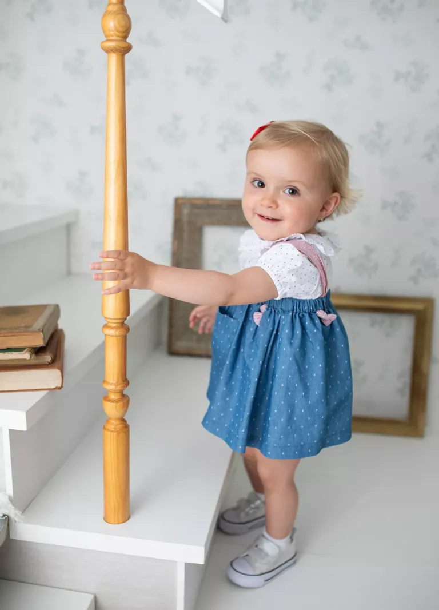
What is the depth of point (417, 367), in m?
1.75
